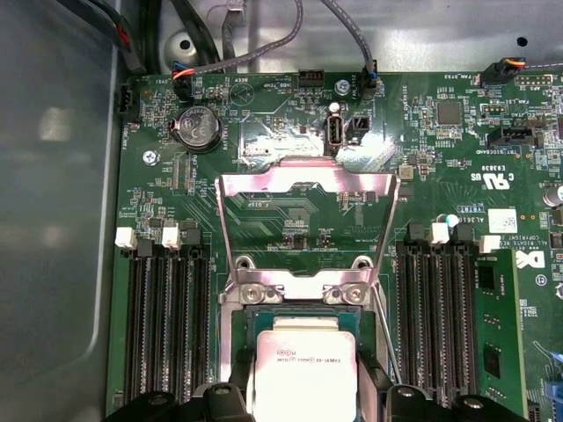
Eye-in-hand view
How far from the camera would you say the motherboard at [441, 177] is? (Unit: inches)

6.5 in

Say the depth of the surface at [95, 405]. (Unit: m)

0.153 m

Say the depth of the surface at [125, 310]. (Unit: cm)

16.1 cm

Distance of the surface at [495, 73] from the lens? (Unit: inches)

6.4 in

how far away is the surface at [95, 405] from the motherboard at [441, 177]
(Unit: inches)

7.5 in

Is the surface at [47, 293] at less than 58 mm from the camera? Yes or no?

no

